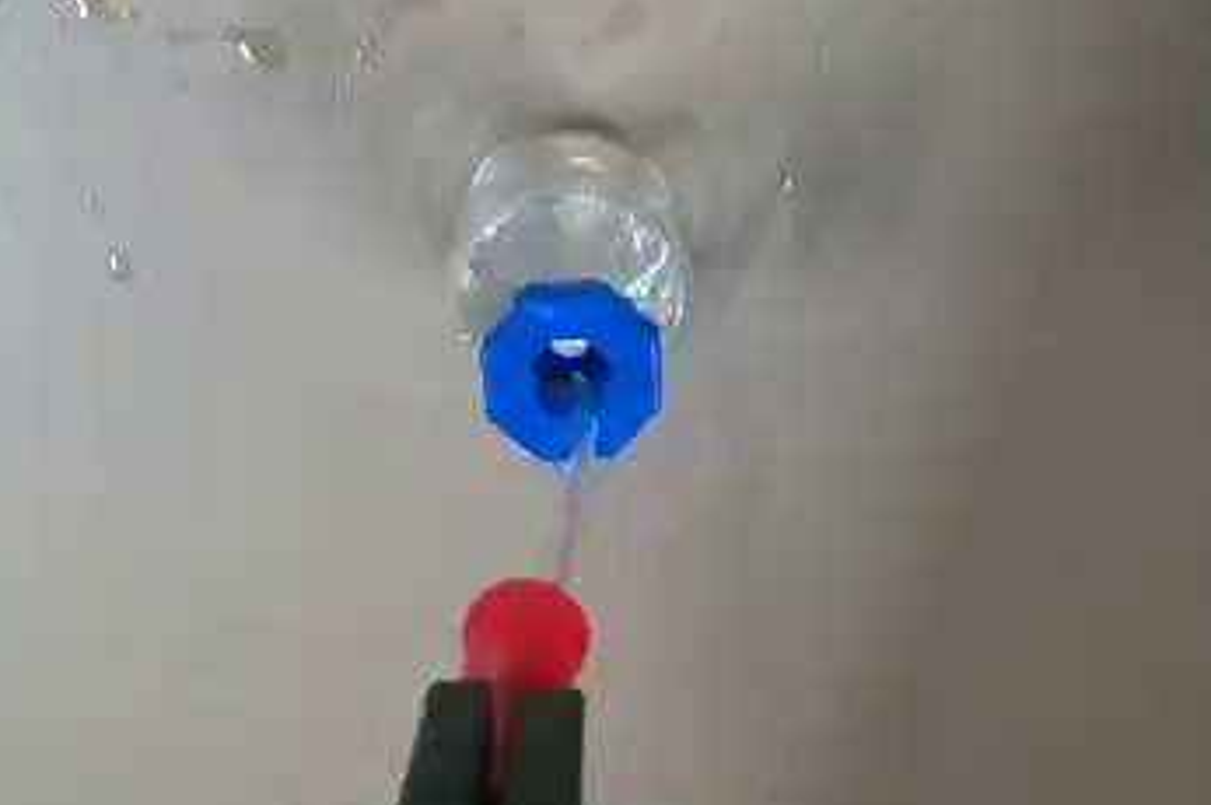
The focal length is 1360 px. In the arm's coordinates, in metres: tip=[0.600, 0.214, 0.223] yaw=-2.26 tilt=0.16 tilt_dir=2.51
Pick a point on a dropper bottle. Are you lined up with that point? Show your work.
Dropper bottle: at (565, 288)
Spot straight below the gripper: (537, 402)
Error right in the picture: about 0.006 m
Error up in the picture: about 0.021 m
Picture right, in the arm's axes = (cos(yaw), sin(yaw)) = (cos(-2.26), sin(-2.26)) = (-0.636, -0.772)
Picture up, in the arm's axes = (-sin(yaw), cos(yaw)) = (0.772, -0.636)
Move = error right * picture right + error up * picture up = 0.006 * (-0.636, -0.772) + 0.021 * (0.772, -0.636) = (0.012, -0.018) m
New position = tip + move = (0.600, 0.214) + (0.012, -0.018) = (0.612, 0.196) m
Distance to move = sqrt(0.012^2 + (-0.018)^2) = 0.022 m
Lined up (within 0.02 m)? 0.022 >= 0.02, so no
